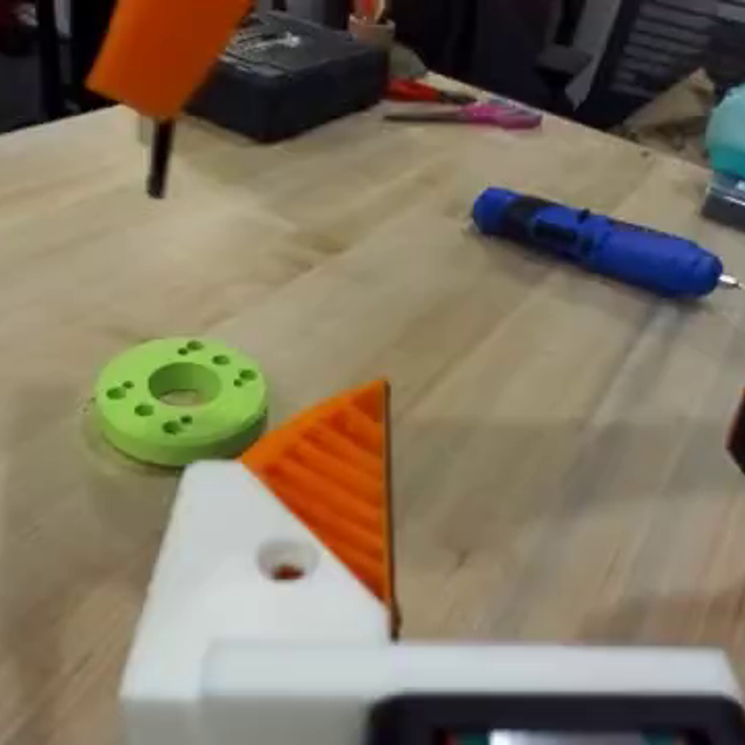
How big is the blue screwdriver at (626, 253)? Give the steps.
True size ≈ 23.8 cm
Opposite edges: (475, 209), (743, 287)
Size in pixels = √((743 - 475)² + (287 - 209)²) = 279 px
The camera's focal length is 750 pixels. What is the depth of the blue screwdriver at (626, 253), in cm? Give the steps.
Distance = focal length × true size / size in pixels = 750 × 23.8 / 279 = 64.0 cm
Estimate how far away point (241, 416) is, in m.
0.386
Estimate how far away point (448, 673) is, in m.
0.102
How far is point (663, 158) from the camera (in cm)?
90.1
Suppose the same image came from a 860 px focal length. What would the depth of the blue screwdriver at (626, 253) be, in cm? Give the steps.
Distance = focal length × true size / size in pixels = 860 × 23.8 / 279 = 73.4 cm
